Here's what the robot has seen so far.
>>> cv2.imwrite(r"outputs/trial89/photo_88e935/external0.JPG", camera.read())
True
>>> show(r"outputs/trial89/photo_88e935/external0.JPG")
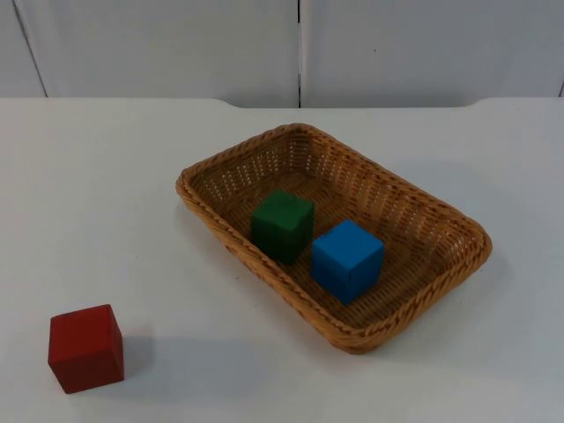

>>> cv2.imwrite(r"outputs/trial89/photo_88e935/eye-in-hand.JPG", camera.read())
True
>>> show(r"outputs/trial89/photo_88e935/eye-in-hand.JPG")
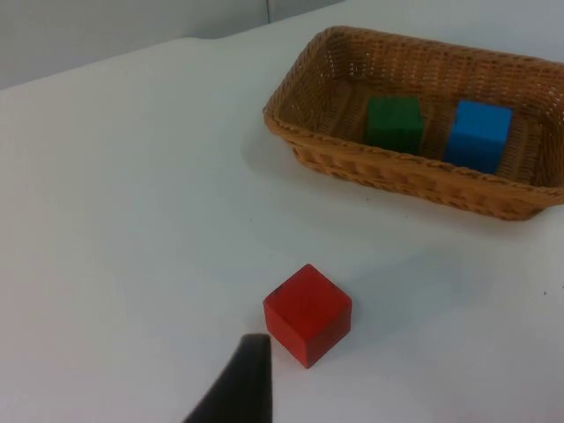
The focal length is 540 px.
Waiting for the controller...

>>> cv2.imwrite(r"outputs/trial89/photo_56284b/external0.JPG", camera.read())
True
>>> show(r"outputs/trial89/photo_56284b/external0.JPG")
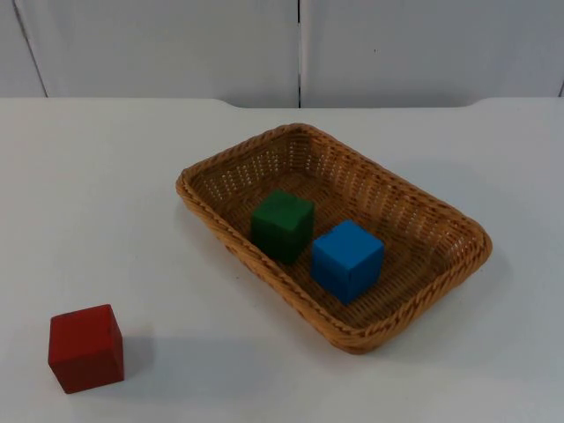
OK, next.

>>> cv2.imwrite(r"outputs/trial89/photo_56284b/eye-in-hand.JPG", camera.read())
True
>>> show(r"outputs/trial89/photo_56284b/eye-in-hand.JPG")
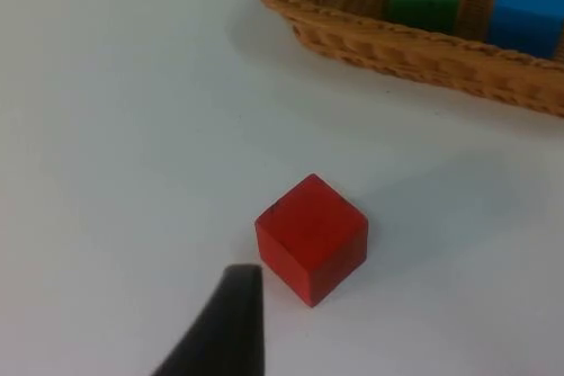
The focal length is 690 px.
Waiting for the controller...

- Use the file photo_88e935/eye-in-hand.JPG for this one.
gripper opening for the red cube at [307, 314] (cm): 6.4
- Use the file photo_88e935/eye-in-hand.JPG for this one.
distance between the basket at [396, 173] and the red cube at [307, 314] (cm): 17.5
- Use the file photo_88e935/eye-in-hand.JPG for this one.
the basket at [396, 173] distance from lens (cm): 49.9
